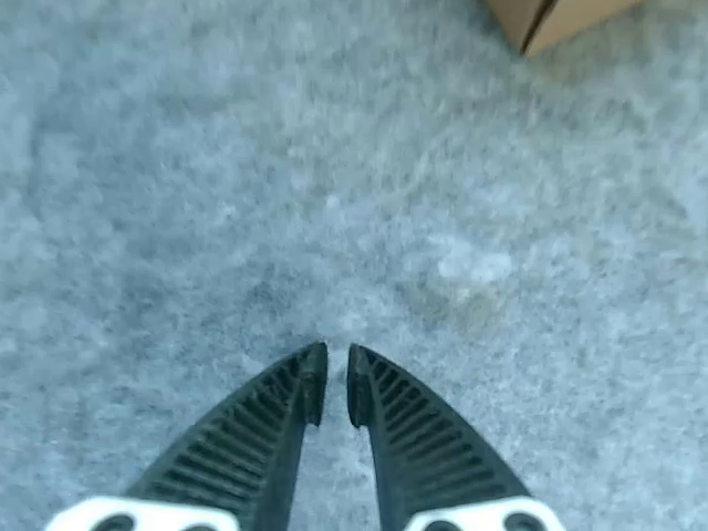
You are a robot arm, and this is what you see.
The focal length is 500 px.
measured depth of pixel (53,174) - 15.6 cm
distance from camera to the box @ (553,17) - 13.6 cm
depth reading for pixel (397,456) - 9.0 cm
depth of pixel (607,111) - 14.9 cm
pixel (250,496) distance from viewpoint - 8.0 cm
